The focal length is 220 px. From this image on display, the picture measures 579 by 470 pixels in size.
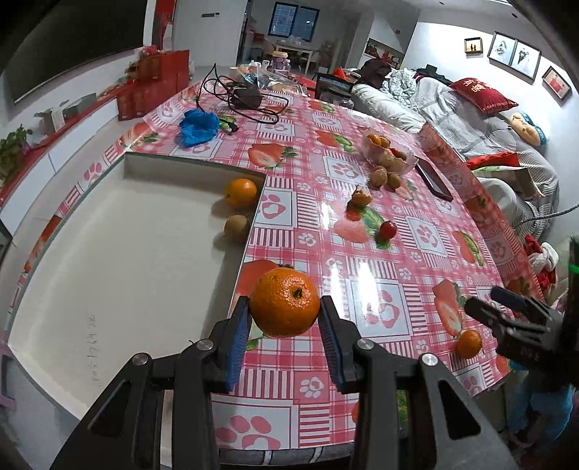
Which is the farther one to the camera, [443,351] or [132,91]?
[132,91]

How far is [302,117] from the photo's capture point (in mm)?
479

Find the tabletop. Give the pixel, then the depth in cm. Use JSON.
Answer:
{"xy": [338, 265], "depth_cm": 22.8}

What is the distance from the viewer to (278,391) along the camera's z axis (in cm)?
14.4

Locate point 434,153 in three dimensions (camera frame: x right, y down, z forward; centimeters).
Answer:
(48.0, -29.6, 54.5)

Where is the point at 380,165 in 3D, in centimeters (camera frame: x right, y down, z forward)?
(18.0, -15.1, 36.8)

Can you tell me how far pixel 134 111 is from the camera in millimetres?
1426

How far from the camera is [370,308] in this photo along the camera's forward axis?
8.04 inches

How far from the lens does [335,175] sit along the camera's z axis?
13.22 inches

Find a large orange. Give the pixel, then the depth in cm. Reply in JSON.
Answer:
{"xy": [285, 303], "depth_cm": 9.9}

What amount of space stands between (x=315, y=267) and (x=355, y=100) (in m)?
2.51

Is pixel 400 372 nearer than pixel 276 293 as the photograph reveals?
Yes

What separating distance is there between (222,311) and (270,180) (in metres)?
0.19

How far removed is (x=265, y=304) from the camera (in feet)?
0.33

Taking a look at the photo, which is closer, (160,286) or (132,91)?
(160,286)

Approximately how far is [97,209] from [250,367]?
9.86 inches

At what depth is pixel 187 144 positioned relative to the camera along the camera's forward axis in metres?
0.31

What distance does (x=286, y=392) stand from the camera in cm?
14.4

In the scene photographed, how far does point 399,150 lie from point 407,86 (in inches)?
96.74
